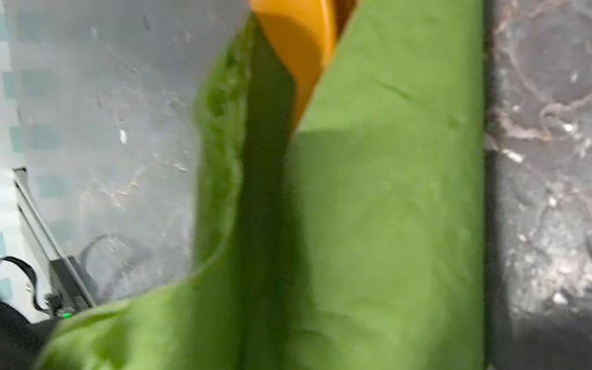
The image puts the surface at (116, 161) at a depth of 31.1 cm.
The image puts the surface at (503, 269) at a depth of 9.5 cm.
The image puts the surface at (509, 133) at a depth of 8.9 cm.
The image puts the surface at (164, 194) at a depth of 25.4 cm.
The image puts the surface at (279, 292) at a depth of 12.7 cm.
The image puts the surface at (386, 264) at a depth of 10.4 cm.
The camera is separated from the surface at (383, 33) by 9.4 cm.
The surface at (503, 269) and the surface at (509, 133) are 2.6 cm apart.
